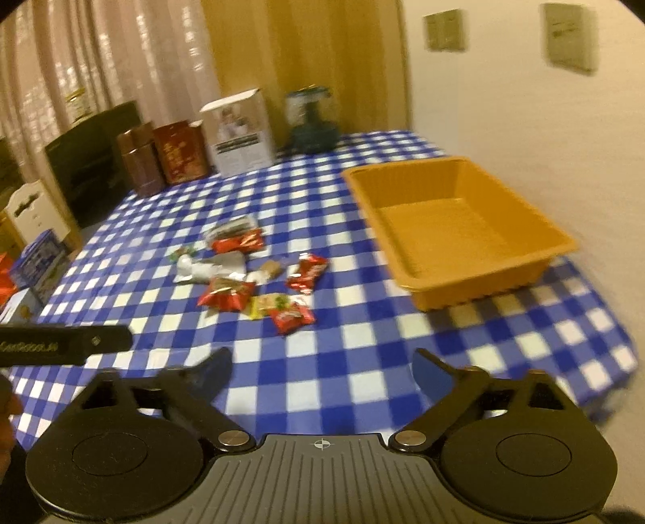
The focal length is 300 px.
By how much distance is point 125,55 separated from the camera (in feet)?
3.41

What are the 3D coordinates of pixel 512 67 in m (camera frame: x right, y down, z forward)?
(0.285, -0.313, 0.297)

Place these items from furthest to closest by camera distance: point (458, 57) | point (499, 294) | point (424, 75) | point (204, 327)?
point (424, 75) → point (458, 57) → point (204, 327) → point (499, 294)

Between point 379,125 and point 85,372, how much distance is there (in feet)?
2.83

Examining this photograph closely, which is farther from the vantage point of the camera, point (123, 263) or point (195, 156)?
point (195, 156)

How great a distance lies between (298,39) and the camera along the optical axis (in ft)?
1.92

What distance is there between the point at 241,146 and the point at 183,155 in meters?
0.16

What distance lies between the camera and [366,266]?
14.01 inches

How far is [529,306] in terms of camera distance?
0.27 metres

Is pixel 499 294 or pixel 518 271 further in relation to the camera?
pixel 499 294

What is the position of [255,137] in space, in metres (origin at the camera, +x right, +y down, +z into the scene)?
(-0.147, -0.320, 0.623)

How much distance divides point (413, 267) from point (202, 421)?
315 millimetres

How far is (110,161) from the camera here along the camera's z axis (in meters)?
0.80

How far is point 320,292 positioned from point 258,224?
0.658ft

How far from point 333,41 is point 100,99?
1.42 meters

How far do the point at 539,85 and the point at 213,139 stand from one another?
2.128 feet

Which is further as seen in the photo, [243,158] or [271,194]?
[243,158]

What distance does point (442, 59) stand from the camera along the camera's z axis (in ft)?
1.56

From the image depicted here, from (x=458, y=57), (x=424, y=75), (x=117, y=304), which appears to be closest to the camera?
(x=117, y=304)

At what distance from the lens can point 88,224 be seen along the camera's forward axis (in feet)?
2.96

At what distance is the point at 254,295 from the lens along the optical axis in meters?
0.35

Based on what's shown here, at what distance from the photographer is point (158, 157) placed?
2.176 ft

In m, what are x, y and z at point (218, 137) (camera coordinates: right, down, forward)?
(-0.235, -0.323, 0.614)
